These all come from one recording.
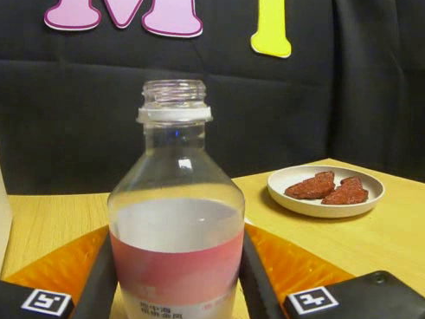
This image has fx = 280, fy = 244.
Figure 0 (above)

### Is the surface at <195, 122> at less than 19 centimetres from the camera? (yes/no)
yes

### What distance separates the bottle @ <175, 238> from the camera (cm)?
10.4 centimetres

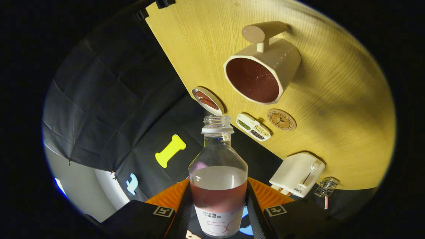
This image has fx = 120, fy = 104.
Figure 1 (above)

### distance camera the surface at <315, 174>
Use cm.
23.6 centimetres

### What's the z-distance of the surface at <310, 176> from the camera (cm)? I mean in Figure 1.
24.2 centimetres

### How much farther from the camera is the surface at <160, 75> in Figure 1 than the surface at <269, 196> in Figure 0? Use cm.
42.9 centimetres

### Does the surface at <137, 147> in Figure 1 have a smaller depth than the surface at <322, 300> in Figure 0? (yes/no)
no

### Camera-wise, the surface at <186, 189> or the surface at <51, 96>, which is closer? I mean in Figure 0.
the surface at <186, 189>

